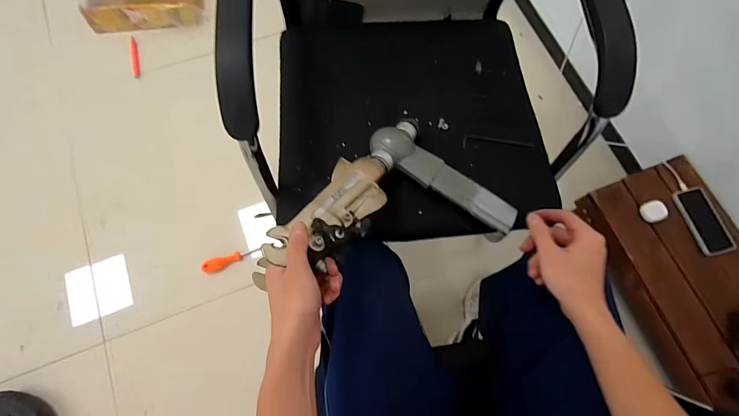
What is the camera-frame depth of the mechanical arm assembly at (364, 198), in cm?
50.3
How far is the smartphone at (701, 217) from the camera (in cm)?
88.1
